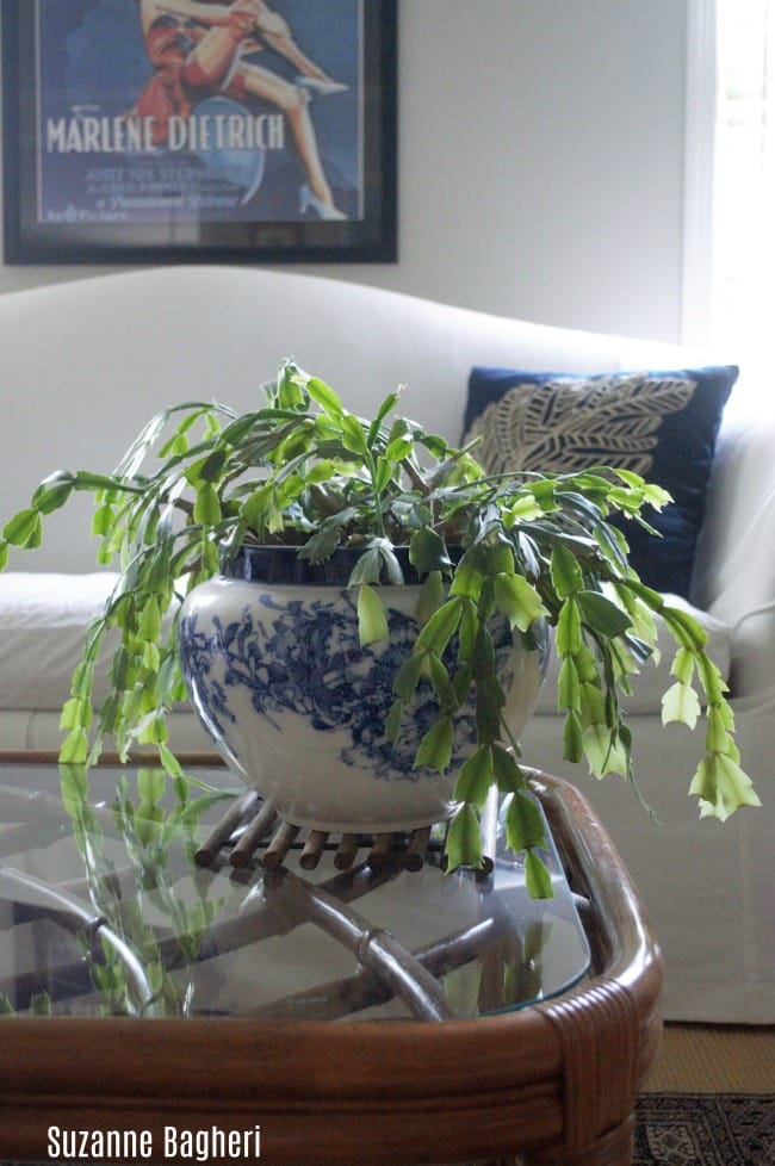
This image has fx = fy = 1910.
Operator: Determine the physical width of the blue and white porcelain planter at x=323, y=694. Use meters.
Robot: 0.27 m
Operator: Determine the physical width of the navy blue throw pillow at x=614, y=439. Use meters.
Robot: 0.42 m
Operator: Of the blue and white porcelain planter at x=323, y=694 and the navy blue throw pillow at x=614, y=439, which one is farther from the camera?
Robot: the navy blue throw pillow
